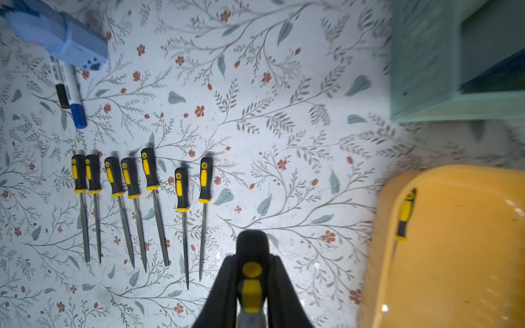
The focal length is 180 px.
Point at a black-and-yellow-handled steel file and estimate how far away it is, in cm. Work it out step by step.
Position in the image: (112, 165)
Opposite edges: (110, 156), (133, 253)
Apparent size = sqrt((133 - 110)^2 + (253 - 156)^2) = 100 px
True size ≈ 15.6 cm
Distance from the camera = focal length * true size / apparent size = 180 * 15.6 / 100 = 28.1 cm
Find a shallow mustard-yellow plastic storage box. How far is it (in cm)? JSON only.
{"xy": [447, 278], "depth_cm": 20.9}
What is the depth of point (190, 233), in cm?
28.5
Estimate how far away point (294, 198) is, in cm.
25.1
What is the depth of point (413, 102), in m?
0.182
